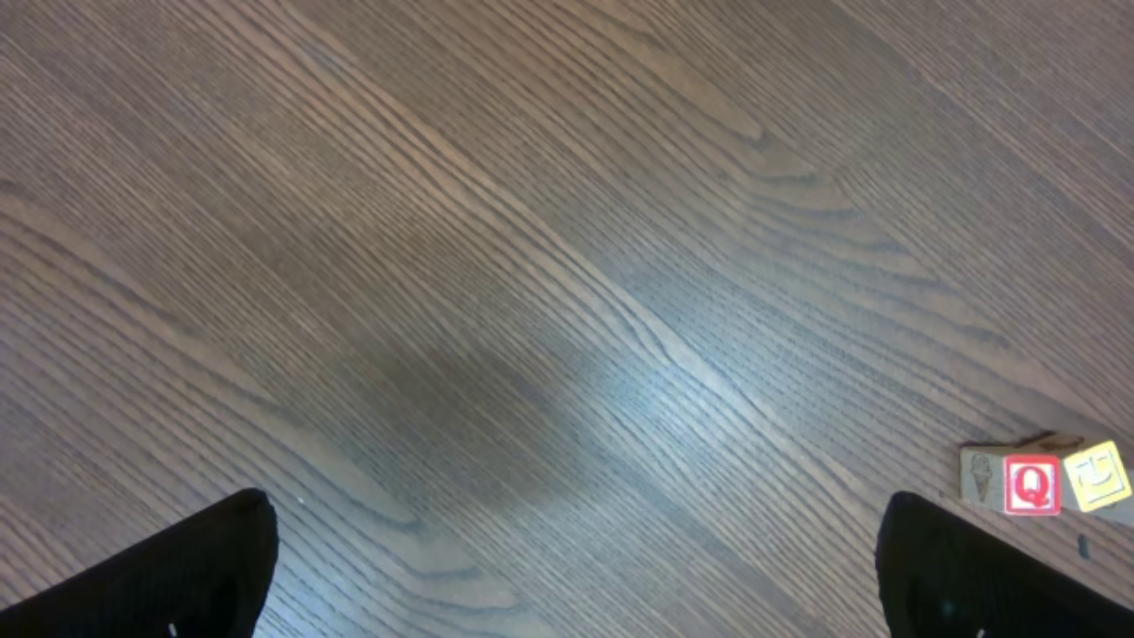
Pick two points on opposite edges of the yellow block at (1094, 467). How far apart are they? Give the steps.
Actual size ≈ 2.9 cm
Endpoints: (1087, 448), (1107, 503)
Size in the image = sqrt((1107 - 1087)^2 + (503 - 448)^2) = 59 px
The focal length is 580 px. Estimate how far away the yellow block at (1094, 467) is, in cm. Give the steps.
Distance = focal length * actual size / size in the image = 580 * 2.9 / 59 = 28.5 cm
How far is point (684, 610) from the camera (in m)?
0.305
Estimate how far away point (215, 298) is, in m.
0.300
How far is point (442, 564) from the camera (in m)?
0.298
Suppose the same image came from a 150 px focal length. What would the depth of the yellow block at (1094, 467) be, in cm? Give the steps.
Distance = focal length * actual size / size in the image = 150 * 2.9 / 59 = 7.4 cm
